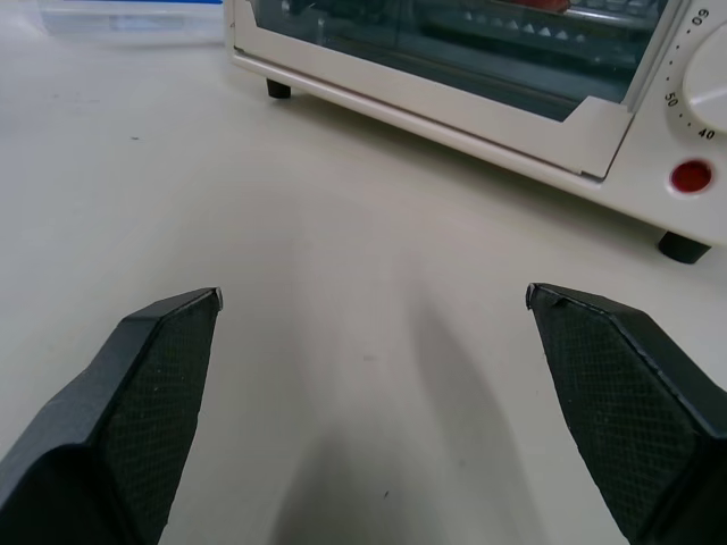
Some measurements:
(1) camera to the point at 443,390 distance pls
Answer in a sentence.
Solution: The range from the camera to the point at 443,390 is 5 inches.
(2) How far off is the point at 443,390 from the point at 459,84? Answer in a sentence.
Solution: Measured in 3D, the distance from the point at 459,84 to the point at 443,390 is 6 inches.
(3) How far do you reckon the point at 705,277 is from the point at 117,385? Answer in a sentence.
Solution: Going straight from the point at 705,277 to the point at 117,385 covers 10 inches.
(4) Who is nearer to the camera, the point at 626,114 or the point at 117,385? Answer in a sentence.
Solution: Of the point at 117,385 and the point at 626,114, the one nearer the lens is the point at 117,385.
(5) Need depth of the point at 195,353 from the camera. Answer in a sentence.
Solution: From the viewpoint of this photo, the point at 195,353 is 3 inches away.
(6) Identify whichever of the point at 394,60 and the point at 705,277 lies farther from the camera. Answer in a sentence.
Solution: In terms of distance to the camera, between the point at 394,60 and the point at 705,277 the larger belongs to the point at 394,60.
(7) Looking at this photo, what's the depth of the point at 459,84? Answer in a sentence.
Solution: Looking through the camera, the point at 459,84 is about 9 inches away.
